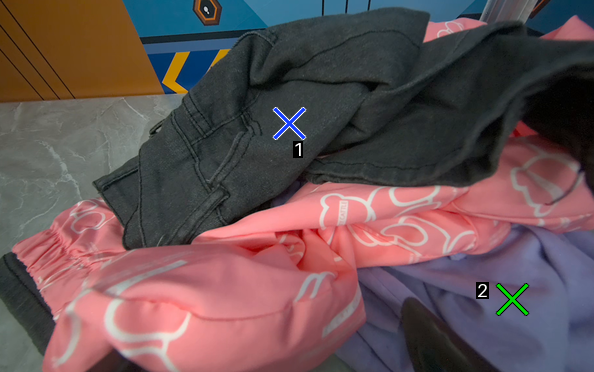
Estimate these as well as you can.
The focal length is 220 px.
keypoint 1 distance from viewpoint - 0.160 metres
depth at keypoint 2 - 0.114 metres
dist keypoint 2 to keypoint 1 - 0.157 metres
